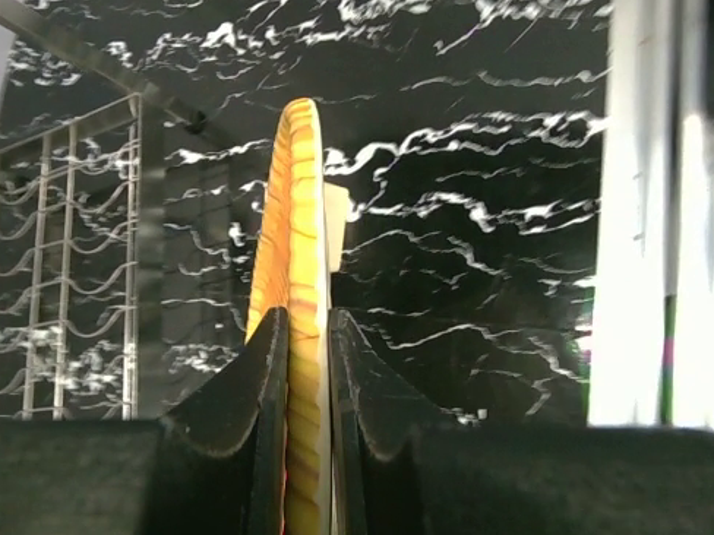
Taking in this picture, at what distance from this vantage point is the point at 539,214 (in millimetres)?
390

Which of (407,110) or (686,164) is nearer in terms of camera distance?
(686,164)

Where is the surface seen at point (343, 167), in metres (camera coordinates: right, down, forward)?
(-0.012, -0.081, 0.460)

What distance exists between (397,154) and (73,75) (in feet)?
1.416

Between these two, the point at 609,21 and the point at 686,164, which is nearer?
the point at 686,164

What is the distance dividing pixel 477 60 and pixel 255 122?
20.0 centimetres

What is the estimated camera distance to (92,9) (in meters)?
0.646

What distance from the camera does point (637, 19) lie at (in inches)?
15.26

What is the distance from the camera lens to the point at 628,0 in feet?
1.289

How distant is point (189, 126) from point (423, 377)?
328 mm

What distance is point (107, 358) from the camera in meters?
0.530

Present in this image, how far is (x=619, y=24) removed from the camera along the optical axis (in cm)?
39.2

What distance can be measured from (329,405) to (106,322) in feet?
1.571

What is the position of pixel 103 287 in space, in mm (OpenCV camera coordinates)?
(-251, 20, 550)

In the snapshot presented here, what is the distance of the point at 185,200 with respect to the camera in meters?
0.525

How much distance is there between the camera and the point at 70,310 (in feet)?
1.847

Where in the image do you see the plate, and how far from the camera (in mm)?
(299, 247), 140 mm
